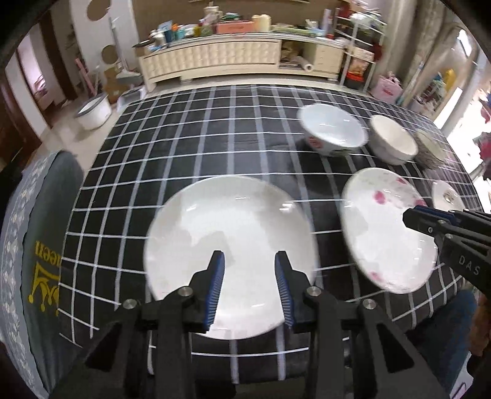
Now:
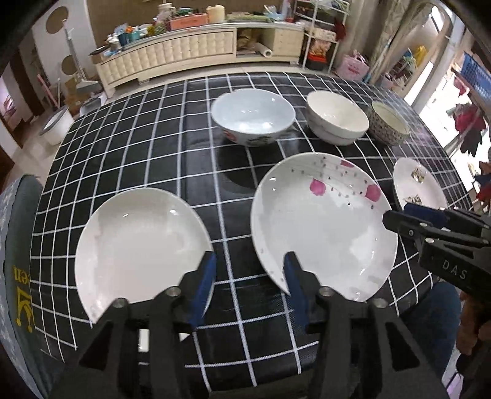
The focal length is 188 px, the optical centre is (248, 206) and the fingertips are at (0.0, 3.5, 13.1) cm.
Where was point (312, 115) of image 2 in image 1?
[376, 136]
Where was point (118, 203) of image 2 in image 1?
[209, 187]
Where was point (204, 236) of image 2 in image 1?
[307, 229]
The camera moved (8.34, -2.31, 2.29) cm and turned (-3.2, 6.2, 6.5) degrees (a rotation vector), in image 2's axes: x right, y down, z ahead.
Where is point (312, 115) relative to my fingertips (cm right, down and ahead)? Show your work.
Same point in image 1: (376, 136)
Lens distortion: too large to triangulate
Estimated depth ≈ 24.3 cm
Right of the camera ≈ 9.5 cm
Down from the camera ≈ -13.4 cm
Offset = (right, down, depth) - fingertips = (9.5, -13.4, 24.3) - (0.0, 3.5, 13.1) = (9.5, -16.9, 11.2) cm
Between the fingers? no
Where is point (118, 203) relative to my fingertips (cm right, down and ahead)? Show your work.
Same point in image 1: (209, 187)
Lens distortion: too large to triangulate
Estimated depth ≈ 18.3 cm
Right of the camera ≈ -15.3 cm
Down from the camera ≈ -0.3 cm
Offset = (right, down, depth) - fingertips = (-15.3, -0.3, 18.3) - (0.0, 3.5, 13.1) = (-15.3, -3.8, 5.2) cm
Between the fingers? no
